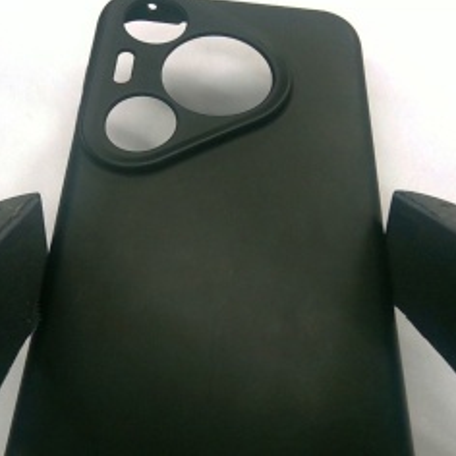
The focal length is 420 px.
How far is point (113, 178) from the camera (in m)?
0.09
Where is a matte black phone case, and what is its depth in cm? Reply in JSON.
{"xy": [215, 350], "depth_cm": 8.0}
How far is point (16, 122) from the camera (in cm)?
15.3
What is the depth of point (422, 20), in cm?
15.9
